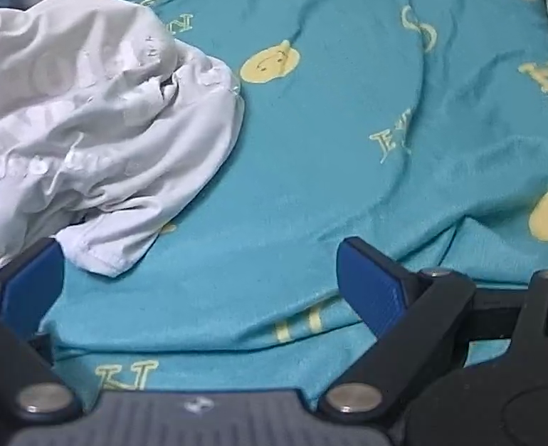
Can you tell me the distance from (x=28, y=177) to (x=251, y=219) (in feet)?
0.558

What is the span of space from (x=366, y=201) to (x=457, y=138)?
105 millimetres

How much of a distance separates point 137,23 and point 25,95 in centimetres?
12.9

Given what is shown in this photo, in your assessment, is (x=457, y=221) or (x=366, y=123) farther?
(x=366, y=123)

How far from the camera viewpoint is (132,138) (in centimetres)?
40.7

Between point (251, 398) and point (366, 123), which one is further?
point (366, 123)

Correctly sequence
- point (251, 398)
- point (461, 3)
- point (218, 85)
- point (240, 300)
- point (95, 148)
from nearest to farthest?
point (251, 398), point (240, 300), point (95, 148), point (218, 85), point (461, 3)

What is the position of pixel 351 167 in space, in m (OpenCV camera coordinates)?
(0.059, -0.041, 0.401)

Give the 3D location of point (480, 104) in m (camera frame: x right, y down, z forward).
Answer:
(0.186, -0.097, 0.436)

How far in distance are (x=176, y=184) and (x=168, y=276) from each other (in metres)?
0.080

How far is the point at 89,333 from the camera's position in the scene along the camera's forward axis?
0.326m

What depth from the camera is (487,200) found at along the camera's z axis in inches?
12.85

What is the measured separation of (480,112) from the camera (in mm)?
431

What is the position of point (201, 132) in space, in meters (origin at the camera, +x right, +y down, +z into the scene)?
(-0.058, -0.073, 0.421)

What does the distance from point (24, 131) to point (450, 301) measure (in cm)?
42.3

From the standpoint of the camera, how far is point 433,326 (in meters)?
0.081

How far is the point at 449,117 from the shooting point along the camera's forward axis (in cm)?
43.1

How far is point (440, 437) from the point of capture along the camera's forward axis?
55 mm

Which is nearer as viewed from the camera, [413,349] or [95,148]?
[413,349]

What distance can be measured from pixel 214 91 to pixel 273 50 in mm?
144

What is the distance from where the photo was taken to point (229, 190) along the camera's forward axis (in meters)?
0.413

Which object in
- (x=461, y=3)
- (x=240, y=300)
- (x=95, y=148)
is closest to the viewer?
(x=240, y=300)

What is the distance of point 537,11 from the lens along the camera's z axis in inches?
19.43
